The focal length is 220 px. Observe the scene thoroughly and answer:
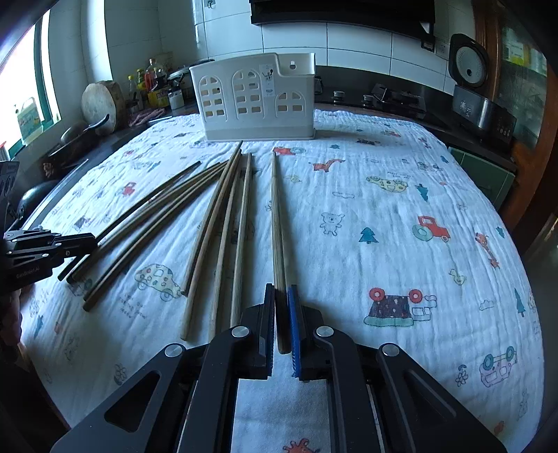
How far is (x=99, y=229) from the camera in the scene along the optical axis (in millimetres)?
196

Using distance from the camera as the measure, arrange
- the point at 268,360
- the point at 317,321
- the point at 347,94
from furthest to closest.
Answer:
the point at 347,94, the point at 317,321, the point at 268,360

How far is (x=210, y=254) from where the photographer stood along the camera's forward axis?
6.24 inches

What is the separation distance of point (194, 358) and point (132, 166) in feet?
1.245

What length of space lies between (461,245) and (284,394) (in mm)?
196

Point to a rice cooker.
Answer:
(467,70)

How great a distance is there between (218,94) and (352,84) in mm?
906

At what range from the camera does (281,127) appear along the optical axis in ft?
0.975

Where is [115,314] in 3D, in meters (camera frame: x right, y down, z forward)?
(-0.126, 0.060, 0.123)

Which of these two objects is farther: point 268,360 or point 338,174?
point 338,174

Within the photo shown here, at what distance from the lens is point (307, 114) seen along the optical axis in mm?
281

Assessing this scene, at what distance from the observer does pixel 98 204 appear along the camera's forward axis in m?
0.236

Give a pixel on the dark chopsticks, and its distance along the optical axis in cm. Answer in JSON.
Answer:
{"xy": [142, 215], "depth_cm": 19.6}

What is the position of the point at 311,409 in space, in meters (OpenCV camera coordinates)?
(0.018, 0.090, 0.084)

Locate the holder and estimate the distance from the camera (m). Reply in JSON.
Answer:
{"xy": [251, 97], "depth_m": 0.267}

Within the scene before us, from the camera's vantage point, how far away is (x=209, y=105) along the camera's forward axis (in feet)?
0.938

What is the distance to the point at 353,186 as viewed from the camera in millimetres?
212

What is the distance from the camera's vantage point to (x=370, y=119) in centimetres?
40.7

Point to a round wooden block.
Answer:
(101,104)

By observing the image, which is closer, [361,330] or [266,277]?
[361,330]

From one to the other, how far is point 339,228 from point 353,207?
0.033 meters
